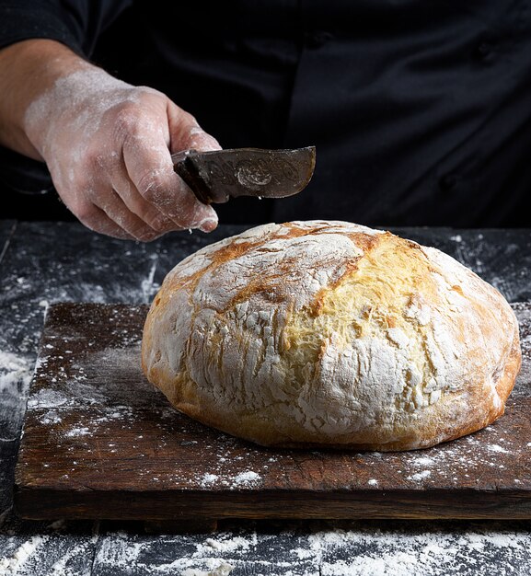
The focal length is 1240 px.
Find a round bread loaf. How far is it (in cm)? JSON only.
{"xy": [332, 339], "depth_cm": 75.3}
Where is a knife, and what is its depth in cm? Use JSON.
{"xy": [245, 172], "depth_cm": 80.2}
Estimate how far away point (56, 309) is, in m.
0.943
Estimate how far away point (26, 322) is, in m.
0.971
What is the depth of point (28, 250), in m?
1.105
